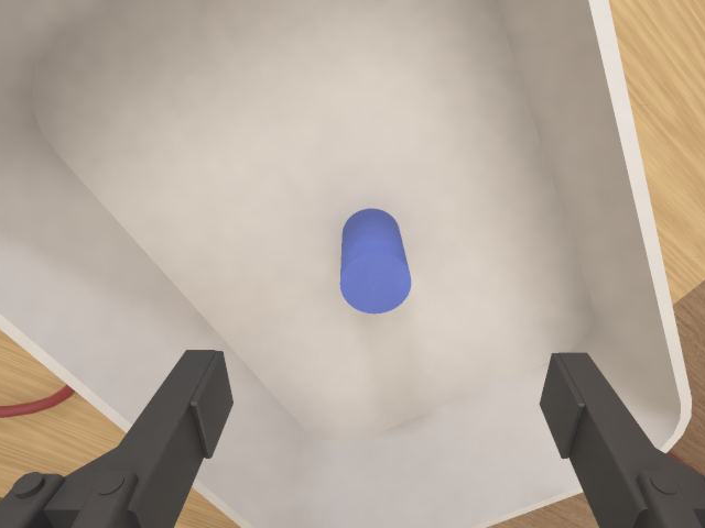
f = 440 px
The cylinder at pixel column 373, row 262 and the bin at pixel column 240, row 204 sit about 0.079 m from each other.
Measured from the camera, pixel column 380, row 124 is 0.200 m away.
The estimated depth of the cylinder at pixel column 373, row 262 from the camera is 0.178 m.
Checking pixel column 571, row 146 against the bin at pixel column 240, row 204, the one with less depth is pixel column 571, row 146.
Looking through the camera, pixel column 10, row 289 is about 0.159 m away.
